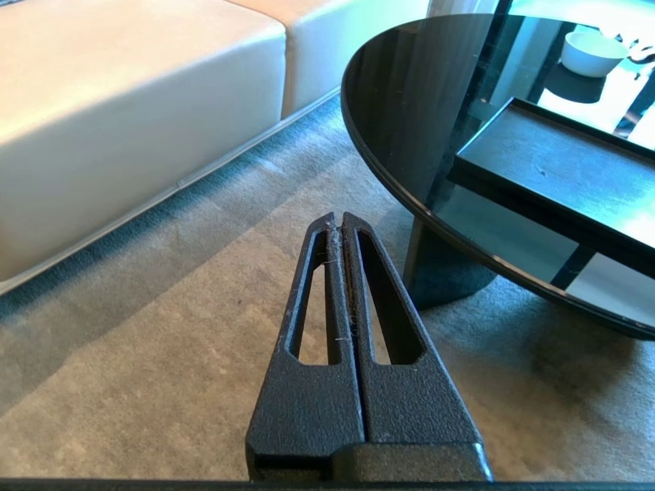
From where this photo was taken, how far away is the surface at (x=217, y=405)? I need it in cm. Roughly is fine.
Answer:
81 centimeters
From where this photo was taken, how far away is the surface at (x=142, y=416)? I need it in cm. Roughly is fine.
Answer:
77 centimeters
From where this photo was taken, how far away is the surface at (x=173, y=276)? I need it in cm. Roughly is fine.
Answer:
100 centimeters
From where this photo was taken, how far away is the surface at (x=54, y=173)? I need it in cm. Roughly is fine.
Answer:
72 centimeters
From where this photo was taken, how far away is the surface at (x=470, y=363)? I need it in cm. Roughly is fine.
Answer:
93 centimeters
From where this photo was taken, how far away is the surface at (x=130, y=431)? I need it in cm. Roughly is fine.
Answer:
75 centimeters
